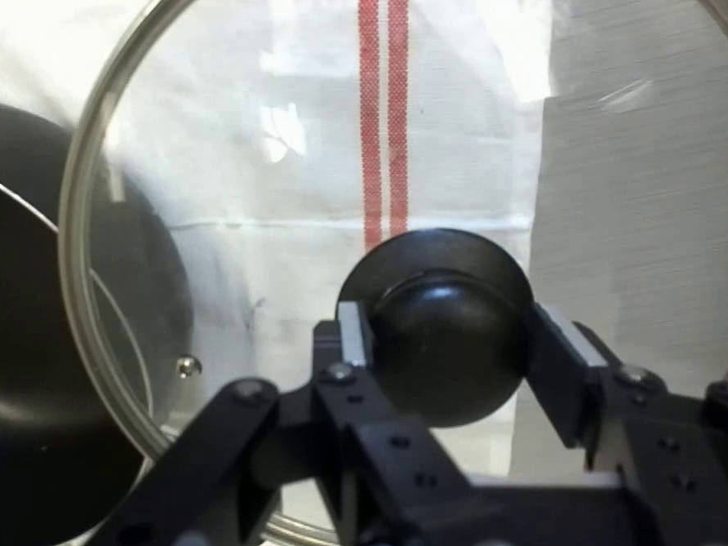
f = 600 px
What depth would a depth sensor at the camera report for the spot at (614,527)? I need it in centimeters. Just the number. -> 9.0
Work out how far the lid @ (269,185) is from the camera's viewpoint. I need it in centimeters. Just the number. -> 34.0
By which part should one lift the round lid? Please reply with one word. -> Knob
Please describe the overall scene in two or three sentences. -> A gripper has its fingers on either side of the black knob of a round, transparent lid with a metal rim. Beneath the lid are a white cloth with red stripes and a grey surface on the right. Part of a dark, rounded piece of cookware is visible on the left.
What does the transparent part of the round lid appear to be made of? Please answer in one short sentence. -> It appears to be made of glass.
